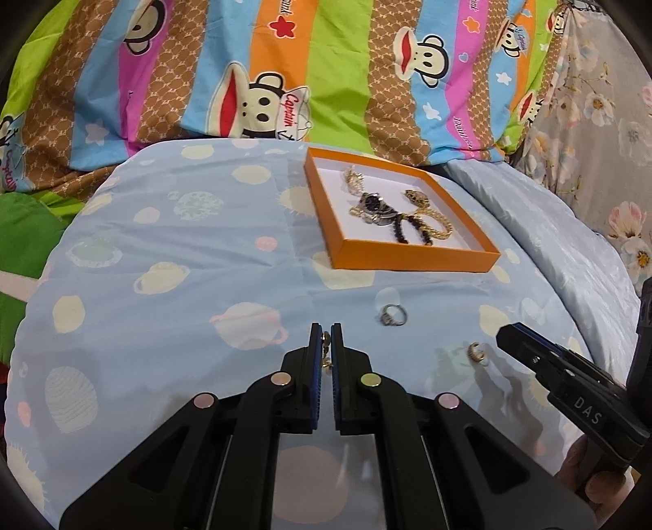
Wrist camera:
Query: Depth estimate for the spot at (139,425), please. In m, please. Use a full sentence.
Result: The depth of the spot at (139,425) is 0.086 meters.
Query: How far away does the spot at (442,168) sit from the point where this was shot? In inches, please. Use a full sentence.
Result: Along the camera's viewing axis, the spot at (442,168) is 21.1 inches out.
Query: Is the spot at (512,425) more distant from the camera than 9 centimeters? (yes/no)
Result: yes
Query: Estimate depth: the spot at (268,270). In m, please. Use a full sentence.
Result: The spot at (268,270) sits 0.190 meters from the camera.
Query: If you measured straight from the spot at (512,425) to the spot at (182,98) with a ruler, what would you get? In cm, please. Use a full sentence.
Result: The estimated distance from the spot at (182,98) to the spot at (512,425) is 68.3 centimeters.
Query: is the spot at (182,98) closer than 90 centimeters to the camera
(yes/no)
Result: yes
